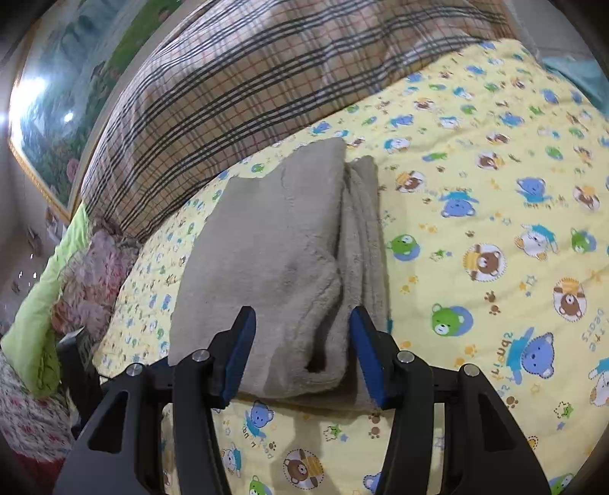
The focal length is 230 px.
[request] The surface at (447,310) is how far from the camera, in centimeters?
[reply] 12.6
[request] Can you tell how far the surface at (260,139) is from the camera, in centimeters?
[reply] 44.6
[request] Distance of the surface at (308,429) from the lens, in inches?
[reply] 4.9
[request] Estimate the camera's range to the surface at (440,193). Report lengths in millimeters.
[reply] 182
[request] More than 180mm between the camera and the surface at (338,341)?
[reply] no
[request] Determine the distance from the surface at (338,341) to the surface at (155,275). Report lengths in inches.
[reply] 19.9
